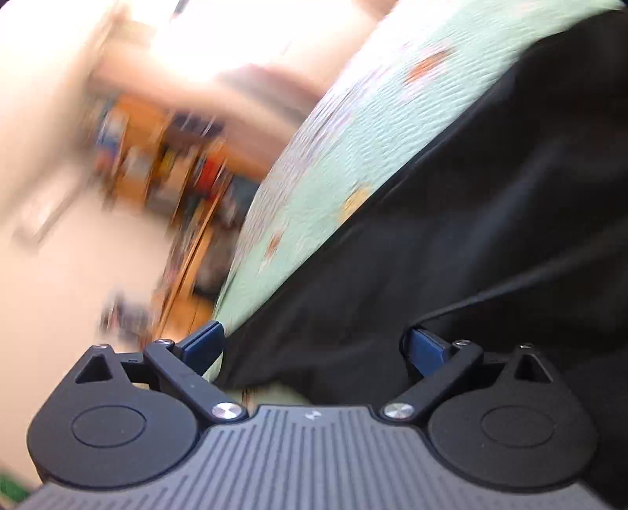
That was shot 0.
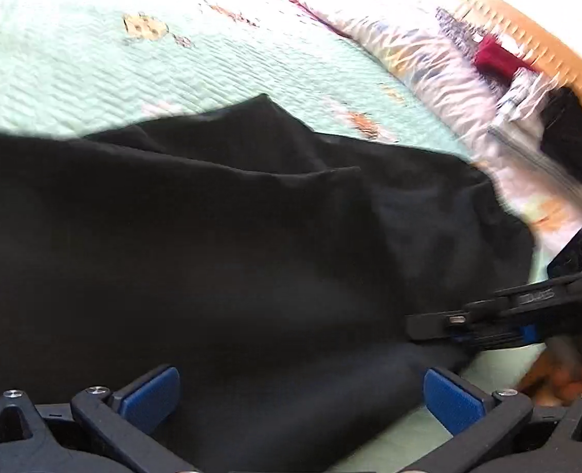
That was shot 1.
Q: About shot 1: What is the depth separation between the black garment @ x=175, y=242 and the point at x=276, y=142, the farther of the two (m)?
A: roughly 0.11m
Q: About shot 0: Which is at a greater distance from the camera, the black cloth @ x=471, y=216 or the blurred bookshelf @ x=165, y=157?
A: the blurred bookshelf
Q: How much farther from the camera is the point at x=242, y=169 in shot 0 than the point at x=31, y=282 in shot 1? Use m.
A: 1.99m
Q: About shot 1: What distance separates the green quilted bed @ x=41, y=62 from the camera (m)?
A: roughly 0.29m
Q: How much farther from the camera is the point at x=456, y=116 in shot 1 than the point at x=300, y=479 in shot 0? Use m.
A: 0.78m
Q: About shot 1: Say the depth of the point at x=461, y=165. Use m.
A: roughly 0.50m
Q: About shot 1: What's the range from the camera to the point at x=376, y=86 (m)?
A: roughly 0.77m
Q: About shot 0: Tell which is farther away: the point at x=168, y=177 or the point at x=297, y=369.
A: the point at x=168, y=177
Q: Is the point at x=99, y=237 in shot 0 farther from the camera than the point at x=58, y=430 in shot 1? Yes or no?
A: yes
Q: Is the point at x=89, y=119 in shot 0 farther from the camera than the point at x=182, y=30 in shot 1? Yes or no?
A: yes
